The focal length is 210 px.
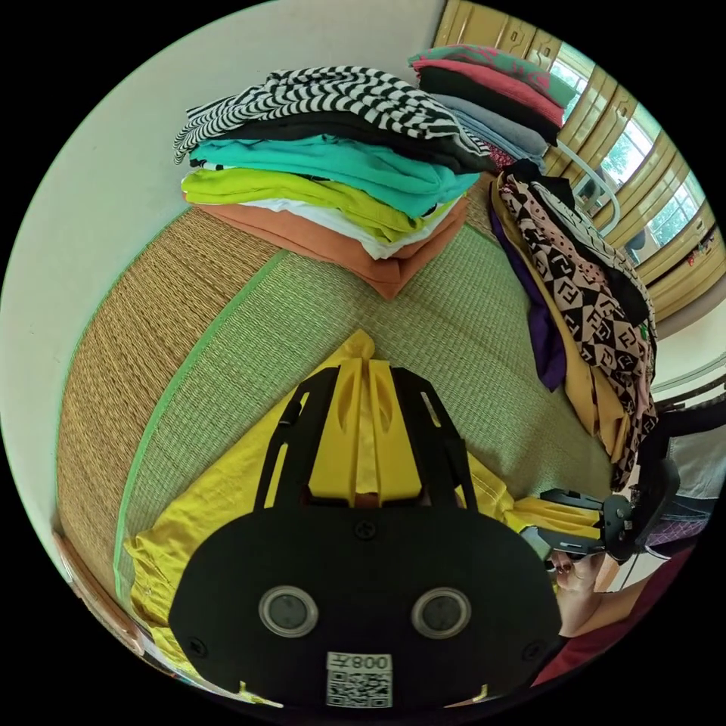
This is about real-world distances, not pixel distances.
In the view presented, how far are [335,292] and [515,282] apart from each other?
29.3cm

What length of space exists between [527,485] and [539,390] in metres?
0.14

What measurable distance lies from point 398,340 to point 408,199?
0.14m

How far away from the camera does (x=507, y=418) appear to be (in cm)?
22.9

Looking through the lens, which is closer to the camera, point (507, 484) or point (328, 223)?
point (328, 223)

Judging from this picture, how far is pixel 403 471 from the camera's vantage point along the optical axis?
0.07 m

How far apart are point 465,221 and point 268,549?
1.491 ft

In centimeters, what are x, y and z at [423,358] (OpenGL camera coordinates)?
(6.4, 1.3, -23.1)

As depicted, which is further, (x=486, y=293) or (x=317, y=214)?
(x=486, y=293)

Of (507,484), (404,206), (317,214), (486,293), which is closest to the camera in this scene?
(404,206)

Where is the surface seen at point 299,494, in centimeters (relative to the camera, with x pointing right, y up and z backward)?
(-2.1, -4.0, -5.9)

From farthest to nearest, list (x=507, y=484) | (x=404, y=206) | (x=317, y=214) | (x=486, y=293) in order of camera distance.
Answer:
(x=486, y=293) → (x=507, y=484) → (x=317, y=214) → (x=404, y=206)

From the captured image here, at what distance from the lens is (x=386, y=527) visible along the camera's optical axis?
4.7 cm

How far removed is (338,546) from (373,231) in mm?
196

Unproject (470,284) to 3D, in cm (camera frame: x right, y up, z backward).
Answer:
(14.7, 12.0, -26.6)

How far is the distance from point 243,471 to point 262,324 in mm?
159

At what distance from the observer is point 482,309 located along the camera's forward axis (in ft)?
0.85

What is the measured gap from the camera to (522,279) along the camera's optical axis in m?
0.28

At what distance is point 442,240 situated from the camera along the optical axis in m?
0.26

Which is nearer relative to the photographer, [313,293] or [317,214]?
[317,214]

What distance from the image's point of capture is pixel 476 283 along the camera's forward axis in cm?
26.9

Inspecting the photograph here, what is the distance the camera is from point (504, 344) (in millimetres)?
252

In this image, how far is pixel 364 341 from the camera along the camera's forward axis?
8.73 inches
